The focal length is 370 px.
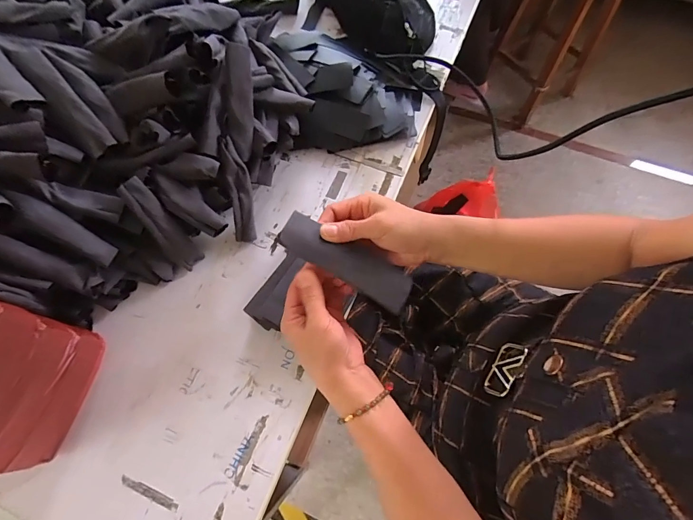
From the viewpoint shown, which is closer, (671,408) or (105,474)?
(671,408)

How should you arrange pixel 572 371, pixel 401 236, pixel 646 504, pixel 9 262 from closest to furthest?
pixel 646 504 < pixel 572 371 < pixel 401 236 < pixel 9 262

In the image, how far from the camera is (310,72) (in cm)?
60.8

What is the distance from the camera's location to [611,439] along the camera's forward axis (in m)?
0.212

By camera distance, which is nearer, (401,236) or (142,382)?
(401,236)

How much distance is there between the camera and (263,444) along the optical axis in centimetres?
47.1

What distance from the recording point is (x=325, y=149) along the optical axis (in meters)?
0.604

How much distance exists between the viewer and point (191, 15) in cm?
54.7

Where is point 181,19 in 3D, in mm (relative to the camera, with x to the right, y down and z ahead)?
(-232, -338, 525)

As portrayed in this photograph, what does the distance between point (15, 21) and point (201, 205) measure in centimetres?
33.7

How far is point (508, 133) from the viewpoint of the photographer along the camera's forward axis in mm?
1491

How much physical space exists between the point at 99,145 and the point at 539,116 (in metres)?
1.627

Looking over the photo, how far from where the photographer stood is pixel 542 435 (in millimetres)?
249

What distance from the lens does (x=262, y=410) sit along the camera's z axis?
486 mm

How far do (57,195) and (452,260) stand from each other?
47.2 centimetres

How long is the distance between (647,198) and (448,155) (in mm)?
736

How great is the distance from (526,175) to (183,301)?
1.373m

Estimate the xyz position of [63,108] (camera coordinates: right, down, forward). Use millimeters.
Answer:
(-351, -188, 462)

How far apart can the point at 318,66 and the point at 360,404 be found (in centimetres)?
52.7

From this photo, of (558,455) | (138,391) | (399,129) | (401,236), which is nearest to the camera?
(558,455)

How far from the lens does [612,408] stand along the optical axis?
8.75 inches

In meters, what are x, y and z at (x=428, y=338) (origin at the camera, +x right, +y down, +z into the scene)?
(0.137, 0.132, 0.626)

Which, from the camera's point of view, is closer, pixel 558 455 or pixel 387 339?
pixel 558 455
